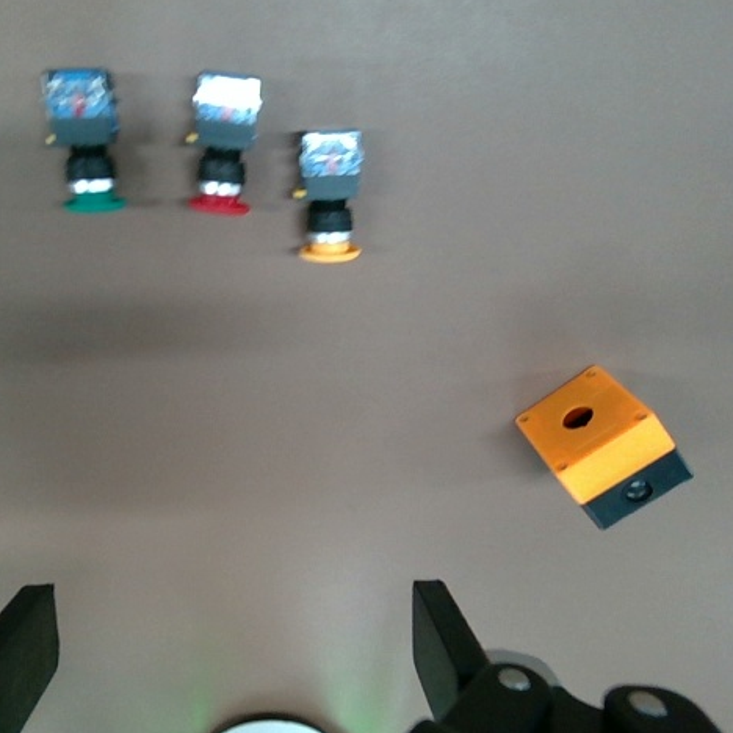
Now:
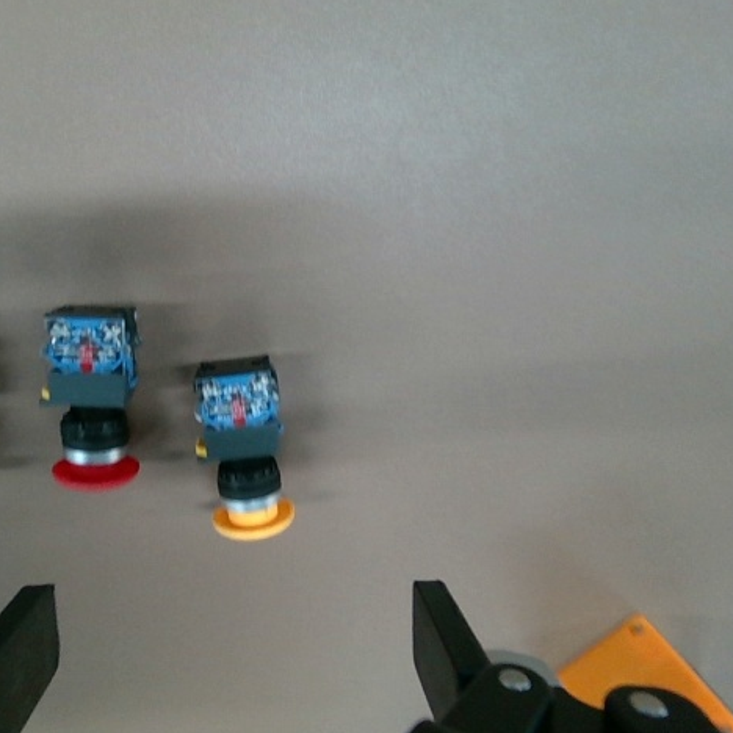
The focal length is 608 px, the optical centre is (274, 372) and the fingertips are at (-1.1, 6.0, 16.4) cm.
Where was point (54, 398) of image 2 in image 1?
[198, 140]
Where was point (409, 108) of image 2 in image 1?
out of view
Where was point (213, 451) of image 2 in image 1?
[309, 192]
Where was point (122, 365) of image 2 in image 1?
[249, 120]
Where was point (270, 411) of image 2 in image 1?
[354, 164]
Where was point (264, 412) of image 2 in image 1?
[351, 164]
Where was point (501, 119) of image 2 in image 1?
out of view
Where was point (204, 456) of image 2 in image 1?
[301, 197]
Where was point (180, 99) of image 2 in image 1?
out of view
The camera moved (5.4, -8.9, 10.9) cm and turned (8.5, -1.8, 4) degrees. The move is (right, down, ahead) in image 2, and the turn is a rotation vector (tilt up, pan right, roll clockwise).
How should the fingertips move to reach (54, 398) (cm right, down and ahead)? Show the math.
Same point in image 1: (198, 140)
Lens distortion: small
With the camera's turn undone = (198, 140) rotated by (-8.5, 1.8, -4) degrees = (208, 244)
Disparity in x = 208 - 54 = 154 px
Pixels from centre = 208 - 274 = -66 px
Depth = (focal length * move right - pixels from centre * move ahead) / disparity = (608 * 5.4 - (-66) * 10.9) / 154 = (3283.2 - (-719.4)) / 154 = 4002.6 / 154 = 26.0 cm
Right of the camera = (x - centre x) * depth / focal length = (54 - 274) * 26.0 / 608 = -9.4 cm
Down from the camera = (y - centre y) * depth / focal length = (398 - 372) * 26.0 / 608 = 1.1 cm
Offset = (right, down, depth) - fingertips = (-9.4, 1.1, 26.0) - (-1.1, 6.0, 16.4) = (-8.3, -4.9, 9.6) cm
Between the fingers? no
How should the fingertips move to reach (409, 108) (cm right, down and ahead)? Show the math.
Same point in image 1: out of view, so can't triangulate
Depth: about 25.1 cm
Right of the camera = (x - centre x) * depth / focal length = (409 - 274) * 25.1 / 608 = 5.6 cm
Down from the camera = (y - centre y) * depth / focal length = (108 - 372) * 25.1 / 608 = -10.9 cm
Offset = (right, down, depth) - fingertips = (5.6, -10.9, 25.1) - (-1.1, 6.0, 16.4) = (6.7, -16.9, 8.7) cm
Between the fingers? no
